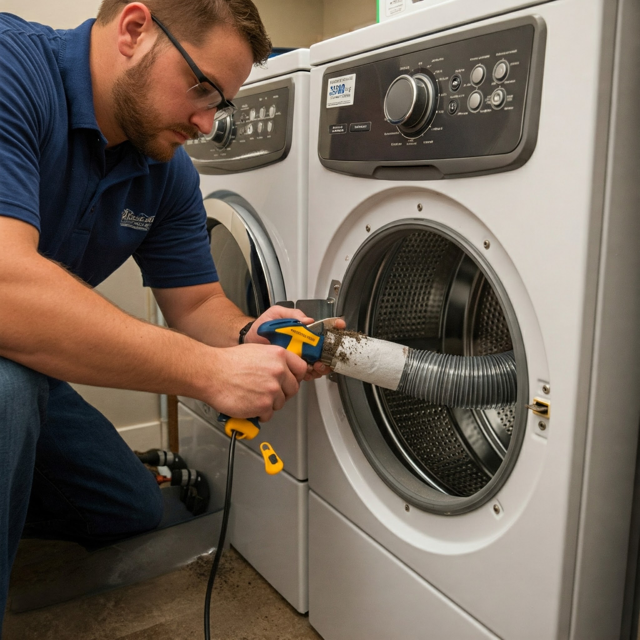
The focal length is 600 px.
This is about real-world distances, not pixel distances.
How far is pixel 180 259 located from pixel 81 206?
24cm

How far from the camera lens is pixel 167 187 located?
107cm

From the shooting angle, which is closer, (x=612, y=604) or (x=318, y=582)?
(x=612, y=604)

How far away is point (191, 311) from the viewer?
3.77 ft

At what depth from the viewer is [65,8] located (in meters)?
1.54

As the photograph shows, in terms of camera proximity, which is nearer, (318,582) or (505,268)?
(505,268)

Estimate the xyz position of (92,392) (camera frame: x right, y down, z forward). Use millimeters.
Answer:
(-644, 206, 1704)

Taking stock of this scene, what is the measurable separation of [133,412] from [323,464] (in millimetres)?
956

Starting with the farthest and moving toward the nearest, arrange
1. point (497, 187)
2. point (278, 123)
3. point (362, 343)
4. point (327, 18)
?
point (327, 18)
point (278, 123)
point (362, 343)
point (497, 187)

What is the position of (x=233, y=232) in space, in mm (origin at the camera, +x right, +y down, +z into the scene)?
(-165, -166, 1146)

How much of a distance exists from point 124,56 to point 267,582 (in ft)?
3.38

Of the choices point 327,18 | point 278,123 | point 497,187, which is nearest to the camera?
point 497,187

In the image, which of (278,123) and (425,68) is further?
(278,123)

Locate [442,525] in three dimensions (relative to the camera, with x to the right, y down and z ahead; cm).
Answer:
(16, 27, 80)

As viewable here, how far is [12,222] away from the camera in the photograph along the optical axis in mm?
688

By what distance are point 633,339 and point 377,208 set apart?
369 mm

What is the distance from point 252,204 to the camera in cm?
113

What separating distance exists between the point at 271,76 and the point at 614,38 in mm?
622

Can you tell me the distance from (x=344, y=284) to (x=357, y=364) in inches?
5.5

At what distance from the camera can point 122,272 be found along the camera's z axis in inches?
66.9

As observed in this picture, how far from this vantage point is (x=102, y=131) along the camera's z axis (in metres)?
0.93

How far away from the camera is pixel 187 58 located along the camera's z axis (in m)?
0.80

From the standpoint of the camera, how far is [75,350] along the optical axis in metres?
0.71
